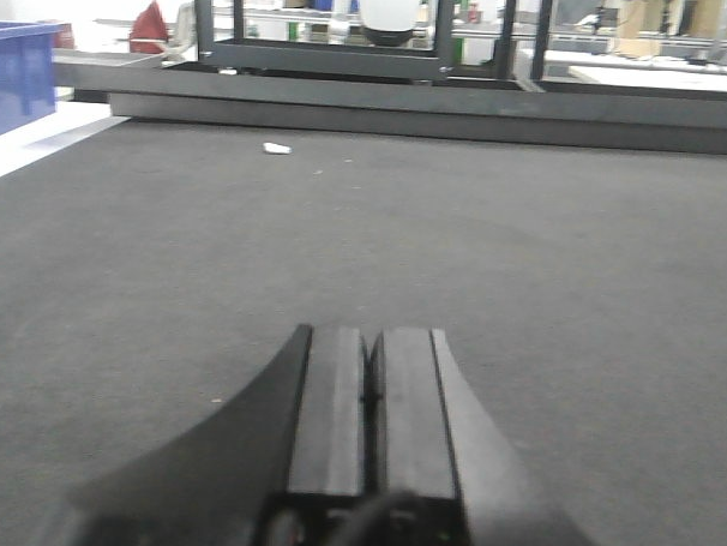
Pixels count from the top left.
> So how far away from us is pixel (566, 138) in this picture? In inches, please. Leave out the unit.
37.7
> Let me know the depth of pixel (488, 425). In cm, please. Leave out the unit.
9.2
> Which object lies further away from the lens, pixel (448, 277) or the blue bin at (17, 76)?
blue bin at (17, 76)
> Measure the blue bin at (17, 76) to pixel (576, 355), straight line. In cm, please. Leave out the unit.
90.8
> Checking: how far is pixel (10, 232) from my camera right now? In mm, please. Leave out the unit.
537
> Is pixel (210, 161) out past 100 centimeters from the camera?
No.
